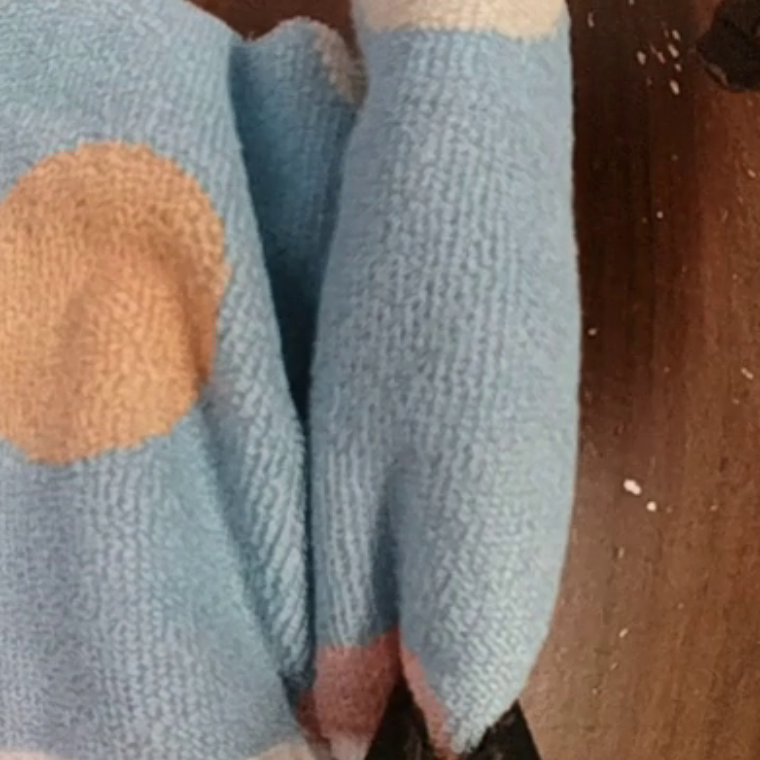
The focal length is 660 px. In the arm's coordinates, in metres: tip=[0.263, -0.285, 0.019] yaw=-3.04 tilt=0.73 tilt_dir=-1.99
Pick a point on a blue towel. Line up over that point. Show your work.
Blue towel: pixel (193, 313)
Spot straight below the gripper: (411, 687)
Offset right in the image: about -0.040 m
Offset up in the image: about 0.057 m
Image right, in the arm's axes = (cos(yaw), sin(yaw)) = (cos(-3.04), sin(-3.04)) = (-0.995, -0.101)
Image up, in the arm's axes = (-sin(yaw), cos(yaw)) = (0.101, -0.995)
Move = offset right * image right + offset up * image up = -0.040 * (-0.995, -0.101) + 0.057 * (0.101, -0.995) = (0.046, -0.053) m
Target = tip + move = (0.263, -0.285) + (0.046, -0.053) = (0.309, -0.338) m
Distance to move = sqrt(0.046^2 + (-0.053)^2) = 0.070 m
Lined up to begin with (within 0.02 m)? 0.070 >= 0.02, so no
